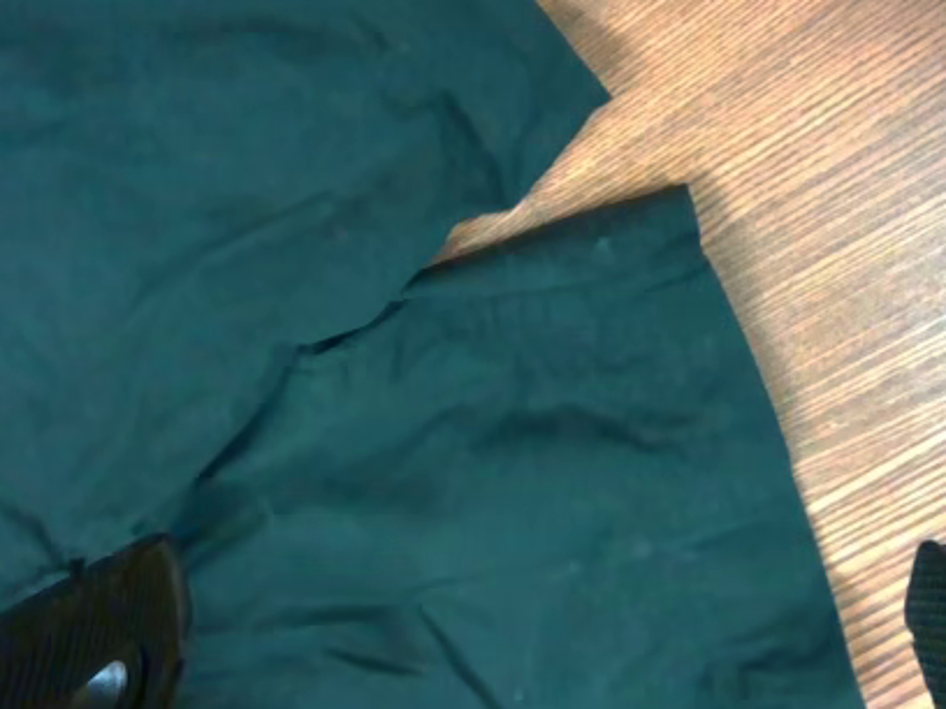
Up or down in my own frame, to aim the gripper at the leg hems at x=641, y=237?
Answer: down
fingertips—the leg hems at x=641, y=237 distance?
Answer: 21.7 cm
